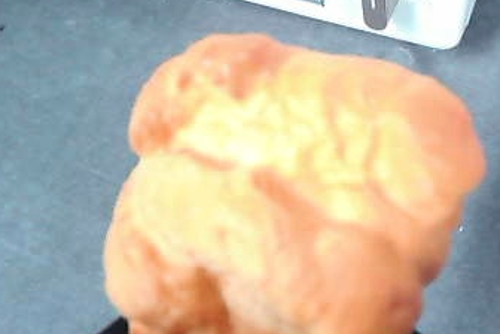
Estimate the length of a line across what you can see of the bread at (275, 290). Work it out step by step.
Actual size ≈ 4.2 cm
Endpoints: (105, 254), (415, 321)
Apparent size = √((415 − 105)² + (321 − 254)²) = 317 px
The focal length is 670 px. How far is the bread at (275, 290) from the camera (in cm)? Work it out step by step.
Distance from the camera = focal length × actual size ÷ apparent size = 670 × 4.2 ÷ 317 = 8.9 cm
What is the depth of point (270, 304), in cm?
8.2
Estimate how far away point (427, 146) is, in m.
0.088
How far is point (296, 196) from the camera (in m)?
0.087
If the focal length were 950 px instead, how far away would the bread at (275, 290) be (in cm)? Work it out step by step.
Distance from the camera = focal length × actual size ÷ apparent size = 950 × 4.2 ÷ 317 = 12.6 cm
